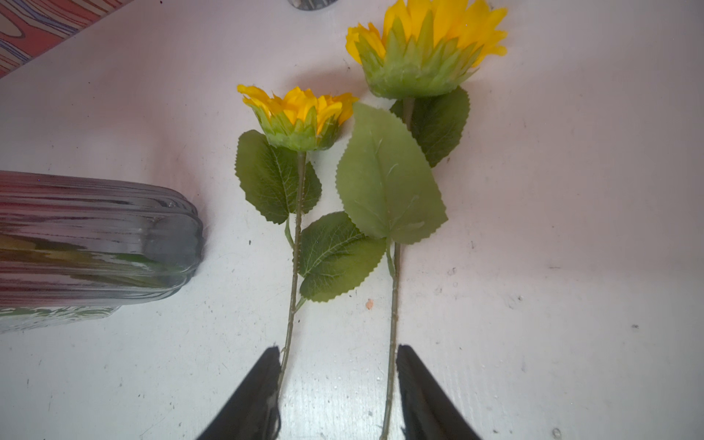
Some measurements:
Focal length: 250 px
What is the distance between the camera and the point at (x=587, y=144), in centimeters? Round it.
16 centimeters
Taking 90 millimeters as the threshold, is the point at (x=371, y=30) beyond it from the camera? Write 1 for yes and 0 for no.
1
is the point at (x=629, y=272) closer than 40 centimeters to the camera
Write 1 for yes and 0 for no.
1
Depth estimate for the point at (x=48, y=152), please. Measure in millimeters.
369 millimeters
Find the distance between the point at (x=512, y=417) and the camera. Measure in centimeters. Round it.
15 centimeters
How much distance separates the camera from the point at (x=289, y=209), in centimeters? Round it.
20 centimeters
